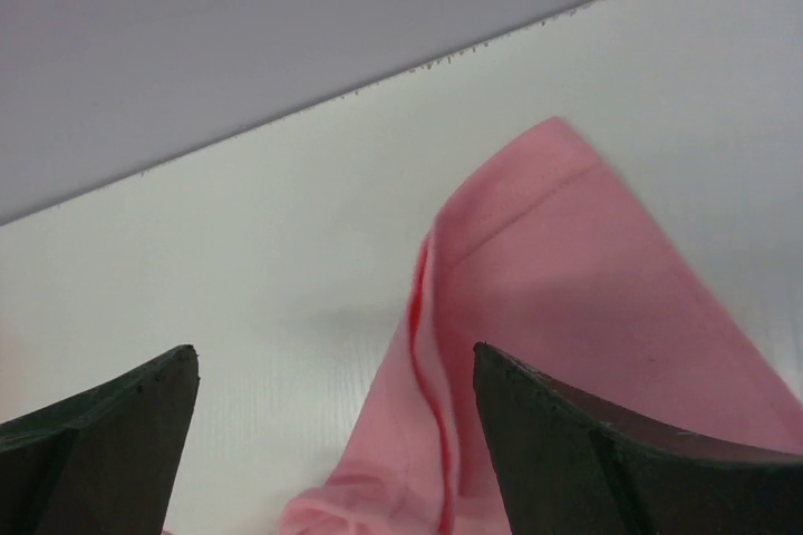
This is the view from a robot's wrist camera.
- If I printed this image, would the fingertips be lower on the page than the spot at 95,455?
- no
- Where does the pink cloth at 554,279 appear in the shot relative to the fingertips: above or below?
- above
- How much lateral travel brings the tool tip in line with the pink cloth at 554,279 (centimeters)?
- right 7.4 centimeters
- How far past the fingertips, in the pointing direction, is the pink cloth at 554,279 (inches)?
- 1.0 inches
